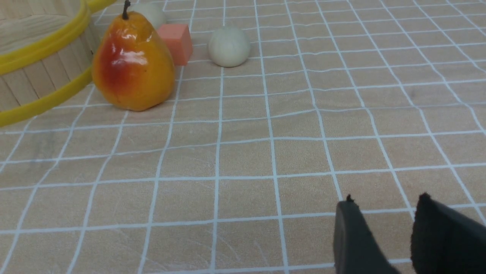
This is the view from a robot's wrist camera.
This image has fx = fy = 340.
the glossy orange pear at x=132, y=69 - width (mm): 79
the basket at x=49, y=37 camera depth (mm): 350
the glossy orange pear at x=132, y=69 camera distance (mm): 322
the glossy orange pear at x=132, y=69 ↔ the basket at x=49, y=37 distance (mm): 104
